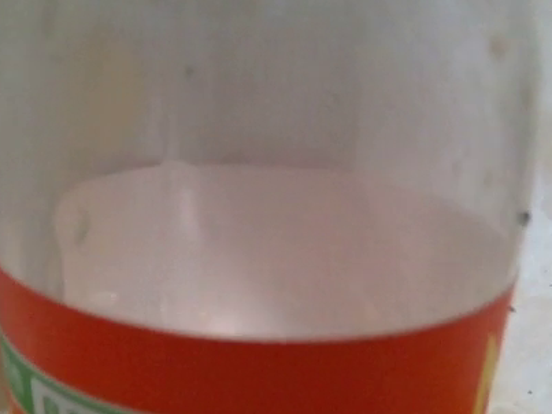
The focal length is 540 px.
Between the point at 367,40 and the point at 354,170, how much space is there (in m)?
0.024

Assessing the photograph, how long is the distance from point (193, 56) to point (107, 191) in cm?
2.5

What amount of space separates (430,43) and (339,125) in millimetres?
23

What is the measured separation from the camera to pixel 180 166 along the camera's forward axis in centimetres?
8.9

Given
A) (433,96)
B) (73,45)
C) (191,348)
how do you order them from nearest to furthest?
(191,348)
(73,45)
(433,96)

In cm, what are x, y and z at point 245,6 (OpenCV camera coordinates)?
(-0.5, -3.1, 8.5)

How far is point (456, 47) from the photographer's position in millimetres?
106

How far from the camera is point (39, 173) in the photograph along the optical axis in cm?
7.9

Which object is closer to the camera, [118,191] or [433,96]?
[118,191]

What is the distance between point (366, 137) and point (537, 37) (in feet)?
0.140

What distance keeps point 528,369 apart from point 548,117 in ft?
0.254

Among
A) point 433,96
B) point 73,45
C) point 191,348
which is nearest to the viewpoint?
point 191,348

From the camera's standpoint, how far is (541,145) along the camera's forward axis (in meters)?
0.127

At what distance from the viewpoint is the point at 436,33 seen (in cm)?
10.3

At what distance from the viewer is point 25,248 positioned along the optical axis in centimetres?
7.6

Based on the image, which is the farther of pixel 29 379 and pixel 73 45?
pixel 73 45

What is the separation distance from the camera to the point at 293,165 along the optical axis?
0.099 m

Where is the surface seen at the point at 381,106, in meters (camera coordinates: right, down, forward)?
(0.019, -0.019, 0.103)

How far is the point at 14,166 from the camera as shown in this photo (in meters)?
0.078

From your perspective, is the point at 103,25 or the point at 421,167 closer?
the point at 103,25

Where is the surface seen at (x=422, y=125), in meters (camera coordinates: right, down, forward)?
(0.029, -0.016, 0.109)

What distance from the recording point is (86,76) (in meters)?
0.078
